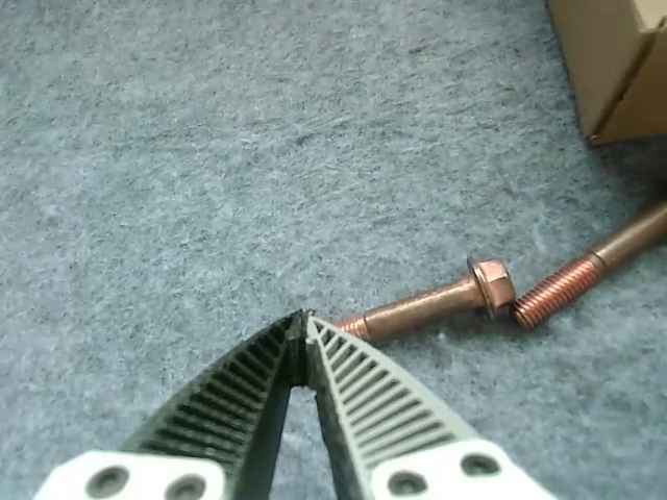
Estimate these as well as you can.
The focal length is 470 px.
Measured from the camera, the point at [228, 466] is 7.8 centimeters away.
Measured from the camera, the point at [73, 481] is 7.0 centimeters away.
Measured from the camera, the point at [410, 153] is 17.7 centimeters away.
Measured from the camera, the copper bolt @ [427, 307] is 14.6 centimeters away.
Measured from the camera, the point at [282, 45] is 20.9 centimeters away.
